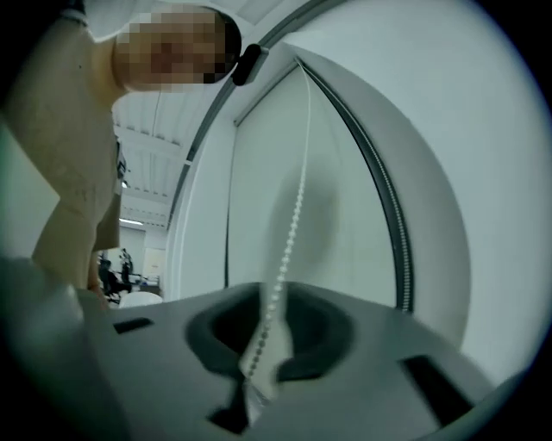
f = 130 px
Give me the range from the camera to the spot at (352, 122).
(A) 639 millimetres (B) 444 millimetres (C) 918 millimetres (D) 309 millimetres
(D)
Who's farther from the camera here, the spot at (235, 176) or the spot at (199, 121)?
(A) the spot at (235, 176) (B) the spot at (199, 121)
(B)
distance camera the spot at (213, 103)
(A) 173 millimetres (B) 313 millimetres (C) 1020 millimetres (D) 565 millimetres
(C)
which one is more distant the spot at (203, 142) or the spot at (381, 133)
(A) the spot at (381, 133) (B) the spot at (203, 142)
(B)
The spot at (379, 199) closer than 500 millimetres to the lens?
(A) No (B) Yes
(B)
